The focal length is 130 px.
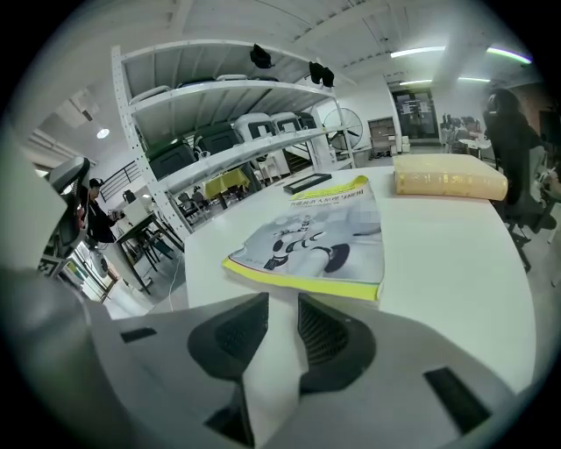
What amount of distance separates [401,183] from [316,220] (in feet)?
0.541

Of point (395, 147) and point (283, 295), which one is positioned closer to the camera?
point (283, 295)

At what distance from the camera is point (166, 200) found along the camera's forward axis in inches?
17.96

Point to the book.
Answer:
[316,245]

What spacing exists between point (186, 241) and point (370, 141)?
5460 mm

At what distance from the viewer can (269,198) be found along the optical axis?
480 mm

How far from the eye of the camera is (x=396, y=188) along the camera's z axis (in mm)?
185

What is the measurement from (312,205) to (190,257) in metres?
0.332

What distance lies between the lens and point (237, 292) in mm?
153

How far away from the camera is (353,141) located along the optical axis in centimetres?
203.3

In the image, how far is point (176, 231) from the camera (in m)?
0.506

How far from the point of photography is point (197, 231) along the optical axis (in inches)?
20.03

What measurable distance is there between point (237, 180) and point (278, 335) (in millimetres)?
2508

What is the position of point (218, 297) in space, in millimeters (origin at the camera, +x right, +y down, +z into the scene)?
(-87, 95, 156)

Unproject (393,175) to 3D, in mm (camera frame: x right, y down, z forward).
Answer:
(275, -129, 260)

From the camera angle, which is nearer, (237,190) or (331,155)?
(331,155)

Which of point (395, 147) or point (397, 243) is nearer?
point (397, 243)

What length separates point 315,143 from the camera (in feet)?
5.794
